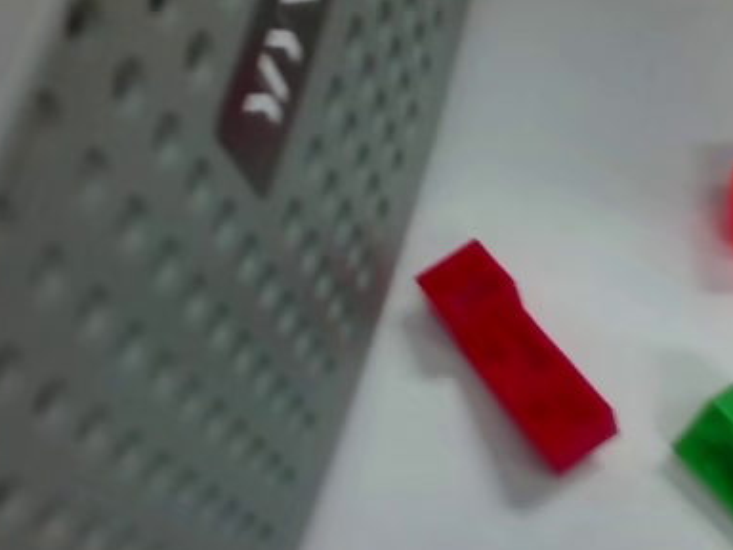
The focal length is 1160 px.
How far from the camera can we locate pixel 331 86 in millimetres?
171

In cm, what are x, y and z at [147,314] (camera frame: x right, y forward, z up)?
(-2.5, 13.3, -0.4)

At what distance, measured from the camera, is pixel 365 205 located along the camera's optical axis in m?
0.200

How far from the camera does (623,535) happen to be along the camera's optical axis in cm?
22.2

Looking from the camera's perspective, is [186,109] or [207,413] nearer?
[186,109]

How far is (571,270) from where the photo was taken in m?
0.244

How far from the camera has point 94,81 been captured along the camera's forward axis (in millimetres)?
112

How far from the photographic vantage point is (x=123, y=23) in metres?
0.114

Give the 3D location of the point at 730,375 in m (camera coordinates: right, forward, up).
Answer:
(0.073, 0.230, -0.020)

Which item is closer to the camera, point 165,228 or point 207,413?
point 165,228

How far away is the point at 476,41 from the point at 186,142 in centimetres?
15.0

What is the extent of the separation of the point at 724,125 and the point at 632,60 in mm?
26

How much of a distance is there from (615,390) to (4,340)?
151 millimetres

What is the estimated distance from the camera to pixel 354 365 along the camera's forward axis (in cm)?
22.0

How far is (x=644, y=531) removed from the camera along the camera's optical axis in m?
0.222

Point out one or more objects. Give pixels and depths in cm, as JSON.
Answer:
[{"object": "bin wall", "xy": [54, 369], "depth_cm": 11.8}]

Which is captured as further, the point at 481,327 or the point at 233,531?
the point at 481,327

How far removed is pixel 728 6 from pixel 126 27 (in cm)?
18.3
